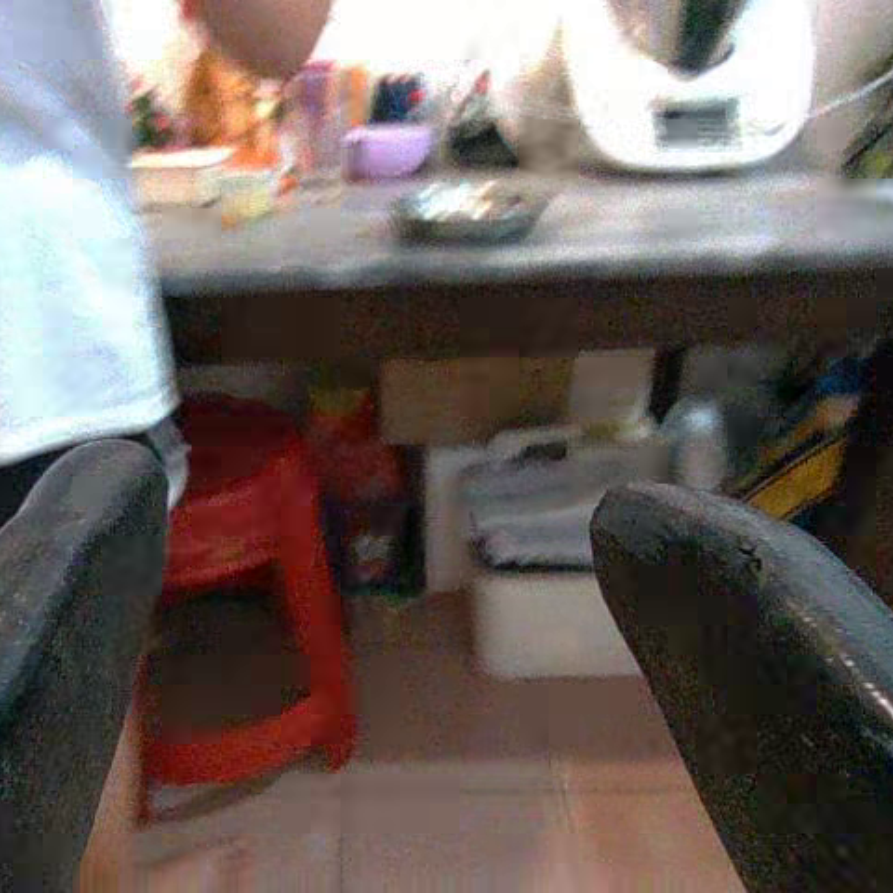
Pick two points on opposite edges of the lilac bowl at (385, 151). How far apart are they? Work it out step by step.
Actual span ≈ 12.4 cm
Edge pixels: (346, 151), (430, 151)
Apparent span = 430 − 346 = 84 px
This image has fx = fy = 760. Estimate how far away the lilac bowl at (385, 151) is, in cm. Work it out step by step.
Distance = focal length × actual span / apparent span = 760 × 12.4 / 84 = 112.2 cm
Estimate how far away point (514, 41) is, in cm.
117.7
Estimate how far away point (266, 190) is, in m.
0.878
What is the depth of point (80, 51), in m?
0.486
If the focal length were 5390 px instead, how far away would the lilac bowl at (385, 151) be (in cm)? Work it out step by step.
Distance = focal length × actual span / apparent span = 5390 × 12.4 / 84 = 795.7 cm
